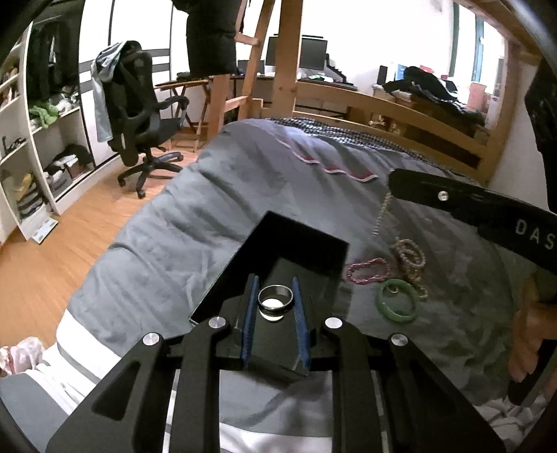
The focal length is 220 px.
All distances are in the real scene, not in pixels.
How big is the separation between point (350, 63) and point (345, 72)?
0.371 feet

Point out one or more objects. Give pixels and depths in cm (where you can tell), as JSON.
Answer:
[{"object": "green jade bangle", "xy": [399, 305]}, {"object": "black open box", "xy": [279, 244], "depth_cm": 29.8}, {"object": "silver metal bangle", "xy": [275, 296]}, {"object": "black office chair", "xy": [139, 115], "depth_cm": 95.7}, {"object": "pink bead bracelet", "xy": [368, 270]}, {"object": "grey cover", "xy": [261, 181], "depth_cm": 35.0}]

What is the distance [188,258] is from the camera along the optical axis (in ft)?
0.833

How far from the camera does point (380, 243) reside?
13.25 inches

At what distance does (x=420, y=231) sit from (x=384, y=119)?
149.6 centimetres

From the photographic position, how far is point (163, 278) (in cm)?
22.1

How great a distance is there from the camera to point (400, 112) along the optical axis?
27.82 inches

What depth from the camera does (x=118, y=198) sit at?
1.241m

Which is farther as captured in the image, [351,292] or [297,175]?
[297,175]

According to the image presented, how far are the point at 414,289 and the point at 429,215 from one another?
192 millimetres

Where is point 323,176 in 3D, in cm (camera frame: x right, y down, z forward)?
(9.6, -10.7, 44.6)

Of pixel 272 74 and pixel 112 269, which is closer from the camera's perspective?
pixel 112 269

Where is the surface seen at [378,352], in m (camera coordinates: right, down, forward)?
(0.038, 0.047, 0.064)

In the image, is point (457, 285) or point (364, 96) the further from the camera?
point (364, 96)

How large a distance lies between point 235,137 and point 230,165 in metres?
0.068

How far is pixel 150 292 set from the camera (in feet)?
0.664

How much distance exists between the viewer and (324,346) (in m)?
0.069

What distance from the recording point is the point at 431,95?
672mm
